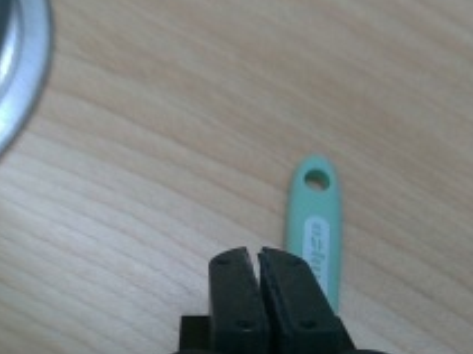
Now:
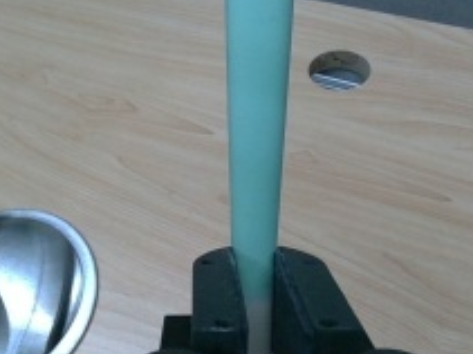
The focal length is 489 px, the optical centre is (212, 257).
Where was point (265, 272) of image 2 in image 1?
moved
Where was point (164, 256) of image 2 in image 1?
[188, 11]
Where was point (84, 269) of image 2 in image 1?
[24, 11]
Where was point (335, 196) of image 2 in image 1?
out of view
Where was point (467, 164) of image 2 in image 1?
out of view
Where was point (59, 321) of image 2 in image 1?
out of view
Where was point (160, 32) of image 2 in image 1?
out of view
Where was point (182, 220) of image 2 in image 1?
out of view
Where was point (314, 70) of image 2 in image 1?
out of view
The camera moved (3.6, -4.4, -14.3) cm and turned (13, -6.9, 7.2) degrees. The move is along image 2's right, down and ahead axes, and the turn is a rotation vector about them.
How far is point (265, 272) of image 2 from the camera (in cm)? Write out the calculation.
Same point in image 1: it moved, so can't triangulate
Depth by eye ≈ 9.9 cm
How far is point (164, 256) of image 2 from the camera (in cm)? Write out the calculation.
Same point in image 1: (188, 11)
Lens distortion: small
Corrected for the turn = (188, 11) rotated by (-13, 6.9, -7.2) degrees = (225, 139)
Shift in y = 139 - 256 = -117 px
Pixels from centre = 139 - 257 = -118 px
Depth = (focal length · move down - pixels from centre · move ahead) / shift = (489 · (-4.4) - (-118) · (-14.3)) / (-117) = (-2151.6 - 1687.4) / (-117) = -3839 / (-117) = 32.8 cm
